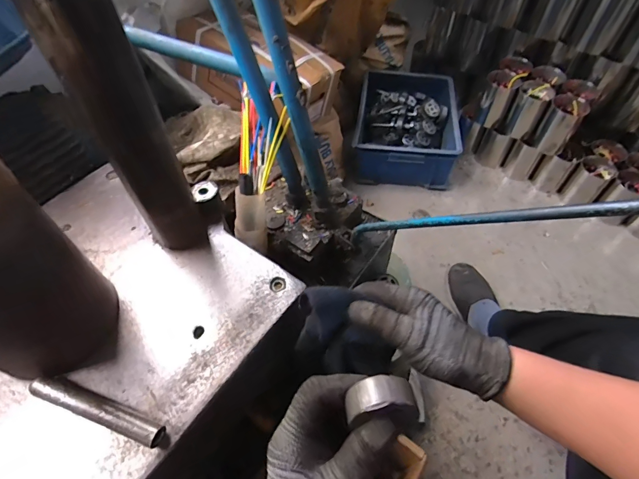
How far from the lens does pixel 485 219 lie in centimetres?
37.8

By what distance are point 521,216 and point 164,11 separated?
2.914ft

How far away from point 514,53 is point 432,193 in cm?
49.1

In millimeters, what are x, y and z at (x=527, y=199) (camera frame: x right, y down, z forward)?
(607, -117, 1090)

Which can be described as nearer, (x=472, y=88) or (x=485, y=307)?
(x=485, y=307)

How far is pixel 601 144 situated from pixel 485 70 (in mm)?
411

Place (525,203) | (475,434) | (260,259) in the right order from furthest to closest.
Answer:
(525,203)
(475,434)
(260,259)

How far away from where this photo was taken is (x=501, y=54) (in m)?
1.151

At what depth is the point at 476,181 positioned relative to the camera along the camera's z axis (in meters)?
1.169

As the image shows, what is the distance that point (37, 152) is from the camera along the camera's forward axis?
0.638m

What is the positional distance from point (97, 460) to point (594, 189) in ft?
4.090

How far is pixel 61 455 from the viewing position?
35.7cm

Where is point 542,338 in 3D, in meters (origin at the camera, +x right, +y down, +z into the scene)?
(0.311, 0.139, 0.521)

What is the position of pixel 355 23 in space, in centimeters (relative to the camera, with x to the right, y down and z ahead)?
(9.5, -56.0, 98.2)

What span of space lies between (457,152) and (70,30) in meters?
0.915

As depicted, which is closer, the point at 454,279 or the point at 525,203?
the point at 454,279

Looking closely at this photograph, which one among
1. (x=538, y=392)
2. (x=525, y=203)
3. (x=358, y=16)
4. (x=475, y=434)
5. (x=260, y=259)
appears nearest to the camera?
(x=538, y=392)

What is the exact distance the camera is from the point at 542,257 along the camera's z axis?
38.27 inches

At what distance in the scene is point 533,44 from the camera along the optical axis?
1.076 meters

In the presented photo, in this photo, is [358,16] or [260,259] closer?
[260,259]

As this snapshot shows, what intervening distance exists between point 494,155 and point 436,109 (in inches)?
8.99

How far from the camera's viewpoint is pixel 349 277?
2.214 ft

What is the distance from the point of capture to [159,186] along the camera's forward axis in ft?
1.363
